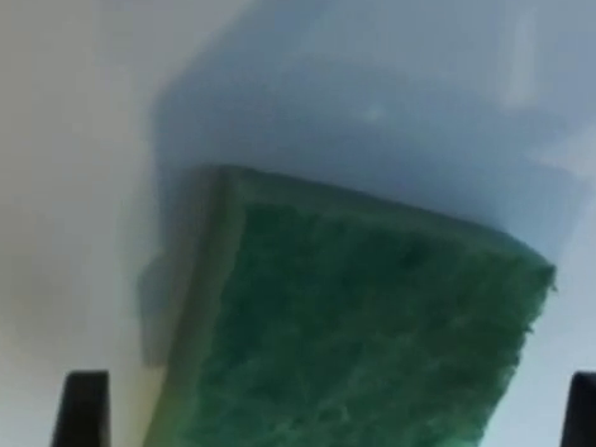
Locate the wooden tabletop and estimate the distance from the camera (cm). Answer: I can't find the wooden tabletop in this picture.
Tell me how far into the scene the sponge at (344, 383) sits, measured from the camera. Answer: 17.2 cm.
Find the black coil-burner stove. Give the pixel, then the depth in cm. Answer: I don't see any black coil-burner stove in this image.
